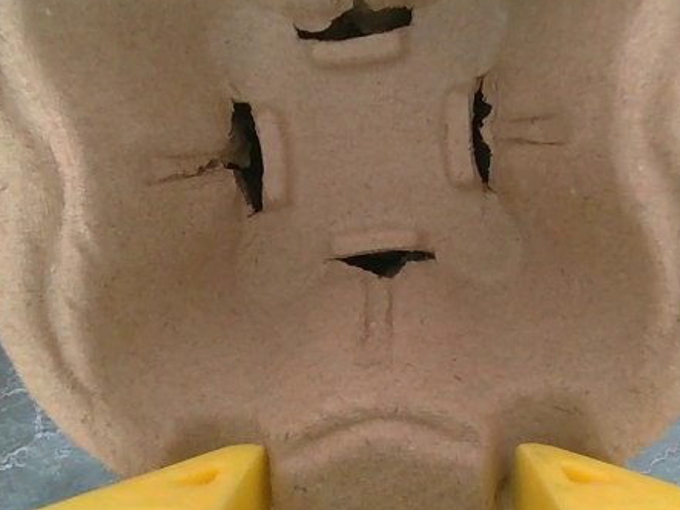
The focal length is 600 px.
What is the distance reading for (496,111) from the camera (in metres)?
0.106

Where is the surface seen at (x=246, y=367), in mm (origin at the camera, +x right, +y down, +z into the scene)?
(-15, 19, 101)

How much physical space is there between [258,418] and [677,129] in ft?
0.238

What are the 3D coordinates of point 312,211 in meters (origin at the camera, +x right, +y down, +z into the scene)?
(-0.005, -0.009, 0.119)

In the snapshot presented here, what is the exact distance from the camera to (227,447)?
0.089 meters

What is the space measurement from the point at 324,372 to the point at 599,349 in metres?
0.042

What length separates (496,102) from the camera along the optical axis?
106 millimetres

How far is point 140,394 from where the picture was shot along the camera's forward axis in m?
0.094

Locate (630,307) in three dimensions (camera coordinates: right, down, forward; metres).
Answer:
(0.042, 0.008, 0.085)

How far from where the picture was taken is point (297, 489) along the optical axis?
0.287 feet

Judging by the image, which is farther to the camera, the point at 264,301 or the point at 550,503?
the point at 264,301

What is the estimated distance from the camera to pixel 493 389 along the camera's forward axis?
9.1cm

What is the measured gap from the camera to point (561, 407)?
0.284 feet

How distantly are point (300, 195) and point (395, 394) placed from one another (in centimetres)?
4.6

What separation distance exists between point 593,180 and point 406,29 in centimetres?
4.6

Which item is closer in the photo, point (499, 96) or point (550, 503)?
point (550, 503)

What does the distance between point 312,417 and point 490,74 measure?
67 mm

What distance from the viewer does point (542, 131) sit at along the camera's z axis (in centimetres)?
9.4

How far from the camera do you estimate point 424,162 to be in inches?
4.54

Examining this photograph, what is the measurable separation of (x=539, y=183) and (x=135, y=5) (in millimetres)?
70

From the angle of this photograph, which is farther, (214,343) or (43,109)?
(214,343)
